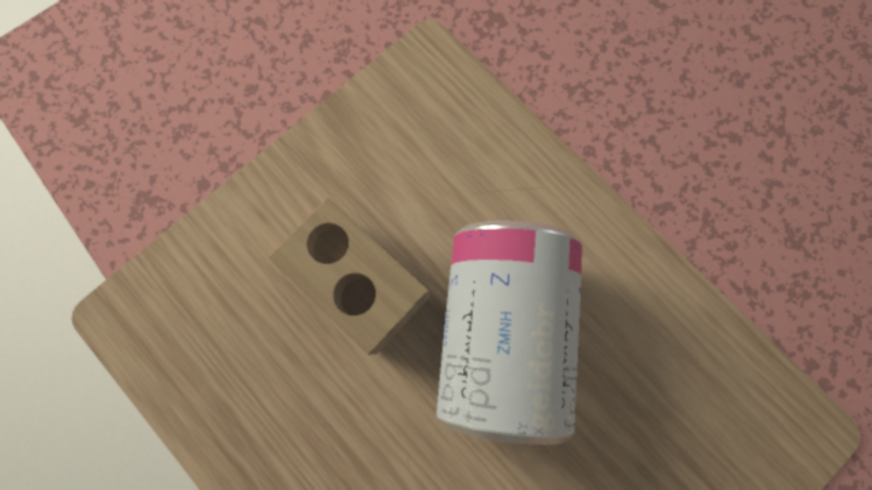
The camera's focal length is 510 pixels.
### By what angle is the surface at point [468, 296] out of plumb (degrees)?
About 42 deg.

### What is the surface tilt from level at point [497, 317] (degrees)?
About 18 deg.

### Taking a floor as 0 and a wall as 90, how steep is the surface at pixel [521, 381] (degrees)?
About 3 deg.

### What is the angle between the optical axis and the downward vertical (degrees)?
About 11 deg.

